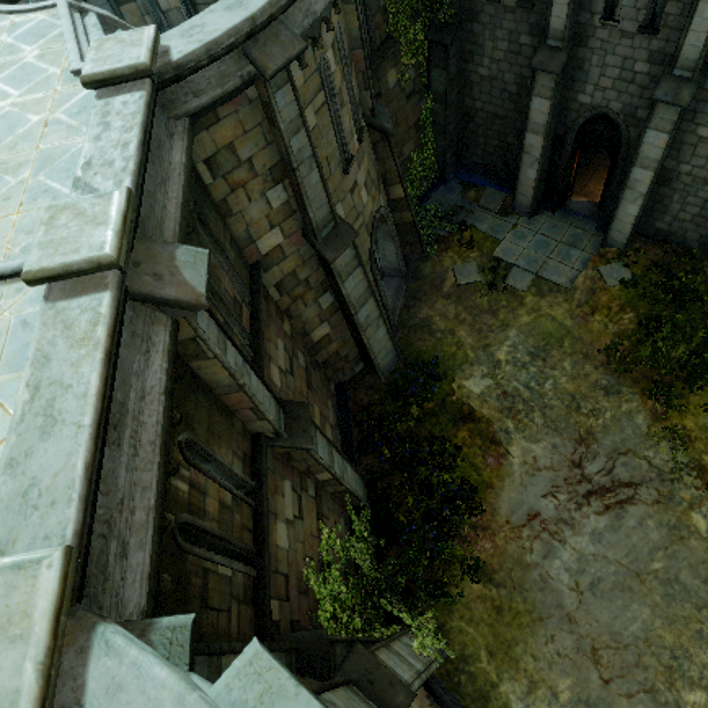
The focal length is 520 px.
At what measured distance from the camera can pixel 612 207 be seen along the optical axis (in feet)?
52.2

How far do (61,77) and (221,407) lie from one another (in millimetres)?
5197

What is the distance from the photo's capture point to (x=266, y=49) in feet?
24.3

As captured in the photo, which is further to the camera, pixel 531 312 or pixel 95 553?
pixel 531 312

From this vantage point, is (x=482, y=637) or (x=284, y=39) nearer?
(x=284, y=39)

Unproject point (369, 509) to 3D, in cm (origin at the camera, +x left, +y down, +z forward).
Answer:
(-43, 394, 1377)

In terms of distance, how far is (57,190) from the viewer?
6023 mm

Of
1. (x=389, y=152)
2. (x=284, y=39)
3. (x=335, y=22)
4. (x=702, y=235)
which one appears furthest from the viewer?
(x=702, y=235)

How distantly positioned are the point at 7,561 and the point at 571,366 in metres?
13.9

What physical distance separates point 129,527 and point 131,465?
539 millimetres

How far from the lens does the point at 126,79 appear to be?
21.3 feet

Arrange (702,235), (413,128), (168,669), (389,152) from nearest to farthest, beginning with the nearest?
(168,669) < (389,152) < (702,235) < (413,128)

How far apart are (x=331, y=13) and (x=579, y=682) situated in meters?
14.4

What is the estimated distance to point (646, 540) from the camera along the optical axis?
12.3 meters

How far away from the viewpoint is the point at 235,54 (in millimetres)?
7330

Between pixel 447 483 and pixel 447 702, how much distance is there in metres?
4.57

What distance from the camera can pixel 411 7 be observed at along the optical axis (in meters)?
13.6

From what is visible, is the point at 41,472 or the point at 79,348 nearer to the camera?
the point at 41,472

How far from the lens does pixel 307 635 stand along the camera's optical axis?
7.89 meters

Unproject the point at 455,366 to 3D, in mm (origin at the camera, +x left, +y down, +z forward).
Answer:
(-3028, 303, 15315)

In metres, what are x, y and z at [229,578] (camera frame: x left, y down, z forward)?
(1.58, 2.84, 7.01)

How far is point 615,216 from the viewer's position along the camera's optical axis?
15.1m

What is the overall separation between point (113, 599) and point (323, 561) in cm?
679
